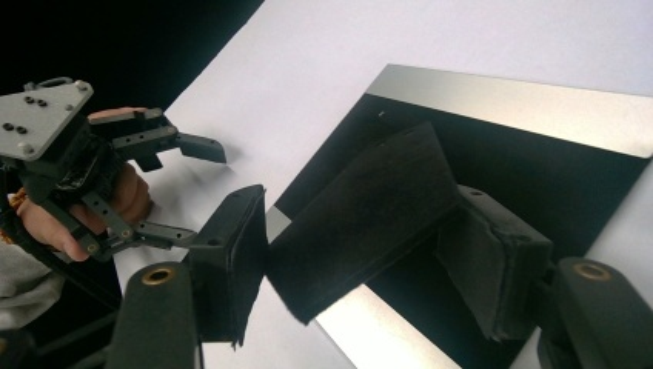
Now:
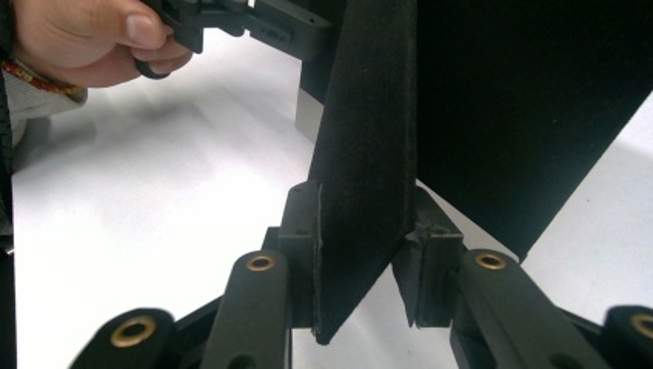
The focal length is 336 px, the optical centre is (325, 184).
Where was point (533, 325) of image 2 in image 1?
on the gripper
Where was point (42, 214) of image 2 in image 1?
hidden
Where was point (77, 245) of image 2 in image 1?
hidden
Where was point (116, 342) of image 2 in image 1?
on the gripper
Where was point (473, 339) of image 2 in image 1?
on the gripper
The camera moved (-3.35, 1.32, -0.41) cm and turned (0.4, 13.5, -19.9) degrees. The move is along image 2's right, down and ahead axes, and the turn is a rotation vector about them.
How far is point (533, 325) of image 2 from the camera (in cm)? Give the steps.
Same point in image 1: it moves with the camera, so can't triangulate
Estimated depth ≈ 5.1 cm
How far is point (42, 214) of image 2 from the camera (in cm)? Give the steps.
Same point in image 1: hidden, so can't triangulate
Estimated depth ≈ 21.2 cm
